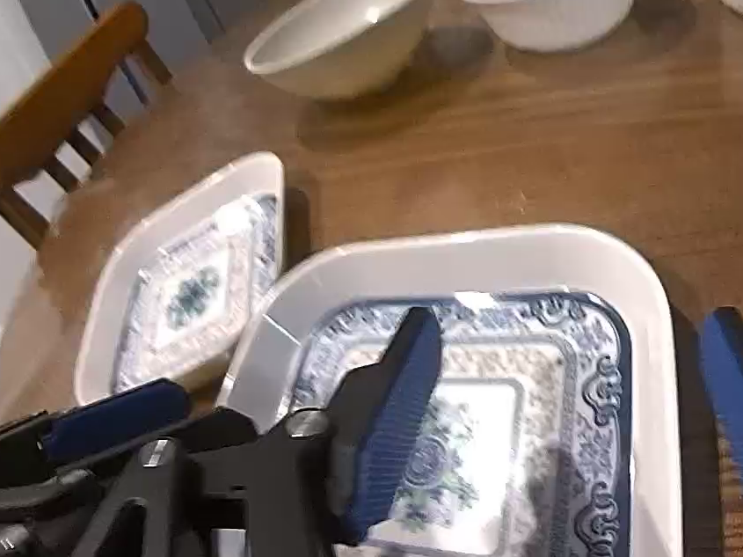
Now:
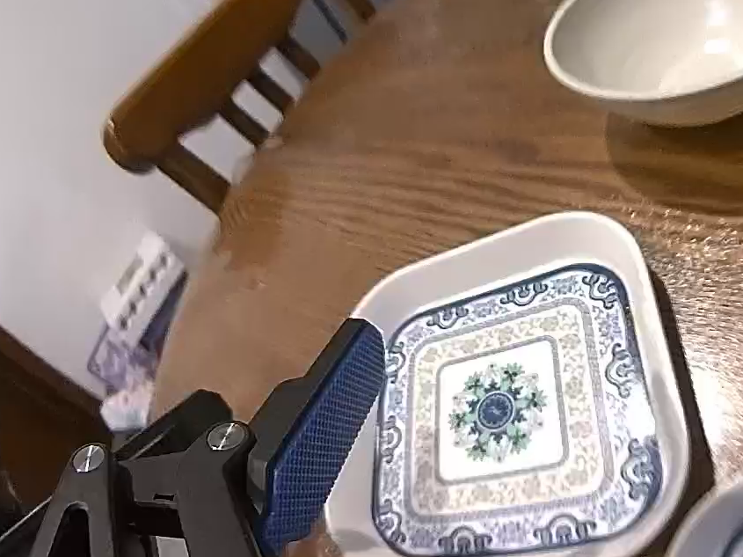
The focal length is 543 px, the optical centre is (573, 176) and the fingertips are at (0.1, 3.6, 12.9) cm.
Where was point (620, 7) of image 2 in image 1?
[315, 21]
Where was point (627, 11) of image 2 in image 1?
[318, 23]
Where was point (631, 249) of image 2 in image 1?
[282, 171]
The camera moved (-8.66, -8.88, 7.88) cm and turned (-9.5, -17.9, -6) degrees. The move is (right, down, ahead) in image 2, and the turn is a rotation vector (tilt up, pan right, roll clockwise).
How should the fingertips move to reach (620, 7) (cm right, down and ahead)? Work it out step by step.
Match in image 1: (315, 21)
Lens distortion: too large to triangulate
Depth ≈ 29.4 cm
Right of the camera ≈ 2.6 cm
Down from the camera ≈ -9.5 cm
Offset = (right, down, depth) - fingertips = (2.6, -9.5, 29.4) - (0.1, 3.6, 12.9) = (2.5, -13.1, 16.5) cm
Would closing now pinch that exact spot? no
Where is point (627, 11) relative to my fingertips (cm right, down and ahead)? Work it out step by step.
Match in image 1: (318, 23)
Lens distortion: too large to triangulate
Depth ≈ 29.4 cm
Right of the camera ≈ 3.0 cm
Down from the camera ≈ -9.2 cm
Offset = (right, down, depth) - fingertips = (3.0, -9.2, 29.4) - (0.1, 3.6, 12.9) = (2.9, -12.8, 16.5) cm
Would closing now pinch that exact spot? no
